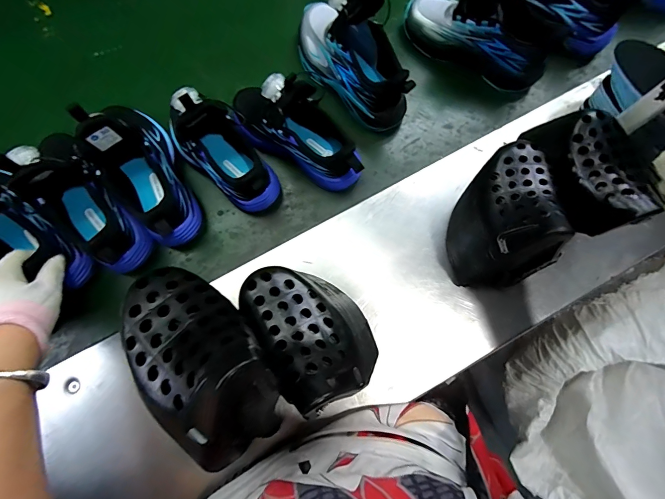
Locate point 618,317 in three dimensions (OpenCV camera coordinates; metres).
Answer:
(0.425, 0.101, 0.537)

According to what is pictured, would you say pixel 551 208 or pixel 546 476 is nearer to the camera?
pixel 551 208

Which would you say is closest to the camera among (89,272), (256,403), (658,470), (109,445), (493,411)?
(256,403)

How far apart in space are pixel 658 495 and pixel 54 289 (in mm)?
816

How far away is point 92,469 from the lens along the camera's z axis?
393mm

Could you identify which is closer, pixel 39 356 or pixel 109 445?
pixel 39 356

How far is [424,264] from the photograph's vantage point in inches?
17.91

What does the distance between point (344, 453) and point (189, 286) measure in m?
0.22

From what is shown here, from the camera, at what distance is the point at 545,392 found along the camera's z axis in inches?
22.50

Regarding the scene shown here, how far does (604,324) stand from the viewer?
1.762ft

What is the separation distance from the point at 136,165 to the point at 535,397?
694 mm

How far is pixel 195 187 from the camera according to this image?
1.627 feet

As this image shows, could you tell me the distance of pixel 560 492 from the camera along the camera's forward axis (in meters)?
0.54

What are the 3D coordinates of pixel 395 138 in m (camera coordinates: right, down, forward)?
(0.089, -0.157, 0.510)

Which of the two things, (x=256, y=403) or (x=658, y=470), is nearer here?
(x=256, y=403)

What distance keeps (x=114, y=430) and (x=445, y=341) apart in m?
0.40

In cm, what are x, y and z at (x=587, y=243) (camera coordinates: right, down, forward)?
(30.6, -0.7, 43.4)

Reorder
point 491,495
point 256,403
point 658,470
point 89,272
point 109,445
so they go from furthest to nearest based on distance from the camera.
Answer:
point 658,470 > point 89,272 > point 109,445 > point 491,495 > point 256,403

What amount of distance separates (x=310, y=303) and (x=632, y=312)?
1.675ft

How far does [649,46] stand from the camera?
517 mm

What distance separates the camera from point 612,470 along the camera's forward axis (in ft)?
1.68

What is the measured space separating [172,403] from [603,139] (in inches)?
16.59

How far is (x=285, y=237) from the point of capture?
0.48 meters
